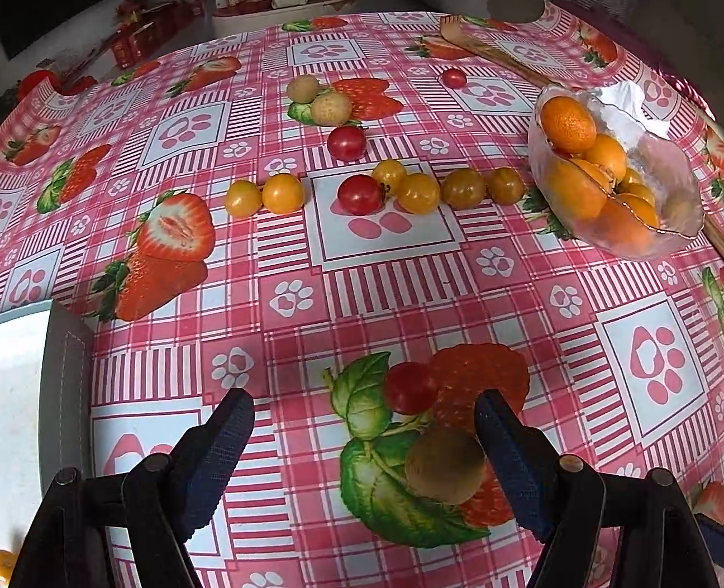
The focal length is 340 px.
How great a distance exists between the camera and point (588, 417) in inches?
4.66

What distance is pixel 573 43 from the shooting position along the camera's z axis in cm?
31.7

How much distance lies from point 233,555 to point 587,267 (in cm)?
21.4

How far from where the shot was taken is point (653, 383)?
123 mm

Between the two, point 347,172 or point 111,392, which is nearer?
point 111,392

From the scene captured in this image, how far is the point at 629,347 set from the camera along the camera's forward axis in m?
0.13

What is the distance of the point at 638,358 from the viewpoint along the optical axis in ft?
0.42

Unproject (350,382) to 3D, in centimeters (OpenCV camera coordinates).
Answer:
(-0.4, 3.4, 13.1)

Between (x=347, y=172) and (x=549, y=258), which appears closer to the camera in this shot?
(x=549, y=258)

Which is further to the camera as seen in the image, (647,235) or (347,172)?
(347,172)

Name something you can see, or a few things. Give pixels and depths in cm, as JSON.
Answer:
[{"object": "red cherry tomato", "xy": [410, 388], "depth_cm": 11.5}, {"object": "round table", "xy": [304, 310], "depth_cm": 14.7}, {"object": "brownish round fruit", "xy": [444, 467], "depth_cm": 9.9}]

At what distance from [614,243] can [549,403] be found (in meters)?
0.09

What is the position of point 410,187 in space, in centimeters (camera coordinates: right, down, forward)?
(2.4, -5.2, 16.2)

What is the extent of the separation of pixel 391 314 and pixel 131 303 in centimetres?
13.1

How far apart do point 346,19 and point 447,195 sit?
14.31 inches

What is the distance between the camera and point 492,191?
170 millimetres

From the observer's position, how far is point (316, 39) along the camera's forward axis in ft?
1.03

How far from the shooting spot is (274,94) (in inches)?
9.68
